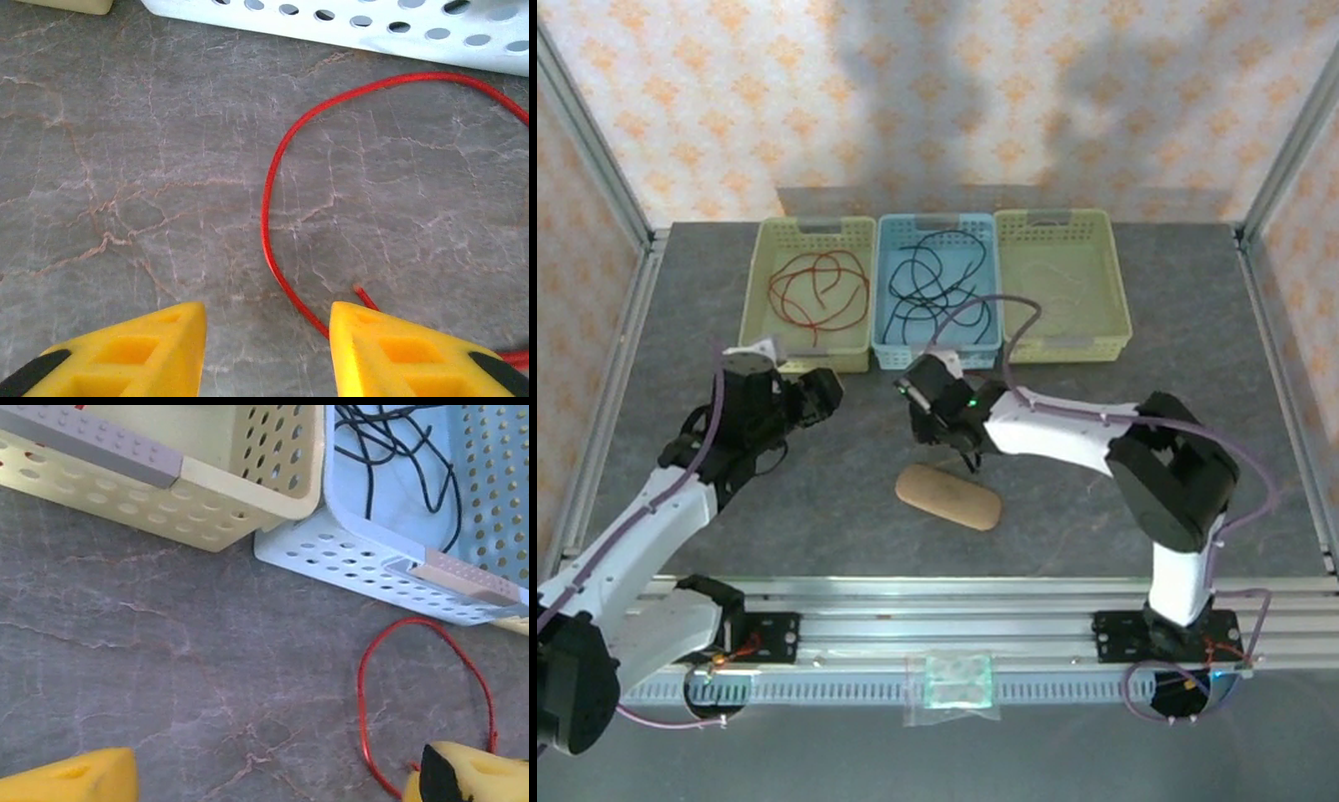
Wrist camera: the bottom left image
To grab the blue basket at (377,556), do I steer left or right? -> Looks like right.
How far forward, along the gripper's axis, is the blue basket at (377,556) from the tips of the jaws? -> 16.8 cm or so.
